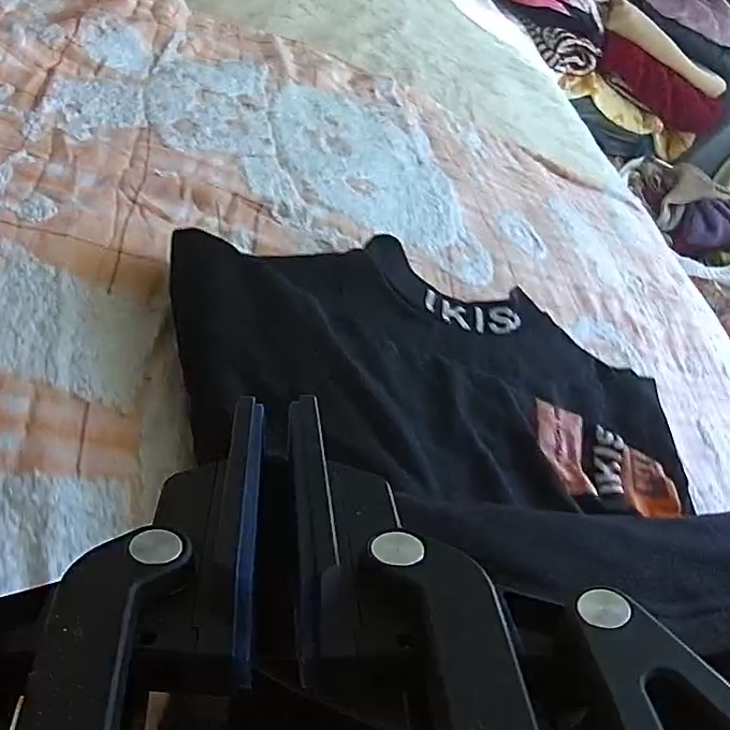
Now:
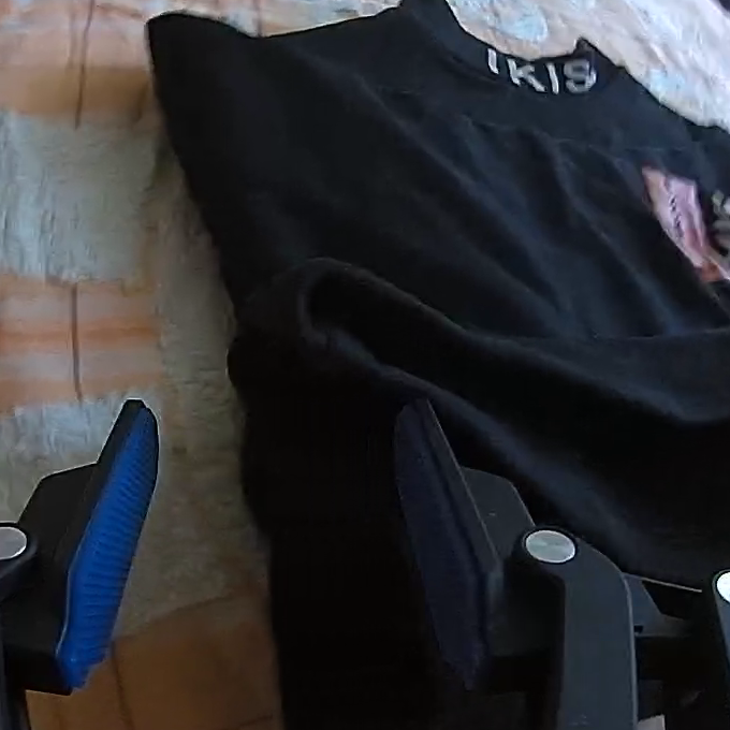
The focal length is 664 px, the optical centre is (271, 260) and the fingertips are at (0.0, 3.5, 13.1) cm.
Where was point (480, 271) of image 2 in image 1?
[370, 452]
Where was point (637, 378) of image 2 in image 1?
[467, 524]
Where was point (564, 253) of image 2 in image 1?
[443, 453]
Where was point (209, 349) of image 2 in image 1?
[171, 465]
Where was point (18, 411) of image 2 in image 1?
[36, 473]
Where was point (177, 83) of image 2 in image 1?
[184, 281]
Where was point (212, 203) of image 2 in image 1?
[192, 371]
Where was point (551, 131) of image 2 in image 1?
[463, 361]
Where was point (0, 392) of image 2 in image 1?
[26, 457]
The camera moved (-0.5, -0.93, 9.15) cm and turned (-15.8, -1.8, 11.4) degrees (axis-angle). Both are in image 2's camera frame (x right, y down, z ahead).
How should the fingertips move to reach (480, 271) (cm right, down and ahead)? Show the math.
Match in image 1: (370, 452)
Lens distortion: small
Corrected for the turn = (370, 452) rotated by (15.8, 1.8, -11.4) degrees = (405, 241)
Parallax in x = 405 - 480 = -75 px
Pixels from centre = 405 - 271 = 134 px
Depth = (focal length * move right - pixels from centre * move ahead) / parallax = (664 * (-0.5) - 134 * 9.15) / (-75) = (-332 - 1226.1) / (-75) = -1558.1 / (-75) = 20.8 cm
Right of the camera: about 6.8 cm
Down from the camera: about 0.3 cm
From the fingertips = (right, down, depth) - fingertips = (6.8, 0.3, 20.8) - (0.0, 3.5, 13.1) = (6.8, -3.2, 7.7) cm
Is that point where the fingertips would close? no
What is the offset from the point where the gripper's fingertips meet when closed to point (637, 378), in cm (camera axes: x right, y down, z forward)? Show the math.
Match in image 1: (467, 524)
Lens distortion: too large to triangulate
Estimated depth: about 16.1 cm
Right of the camera: about 10.1 cm
Down from the camera: about 3.3 cm
From the fingertips = (right, down, depth) - fingertips = (10.1, 3.3, 16.1) - (0.0, 3.5, 13.1) = (10.1, -0.2, 3.0) cm
Is that point where the fingertips would close? no
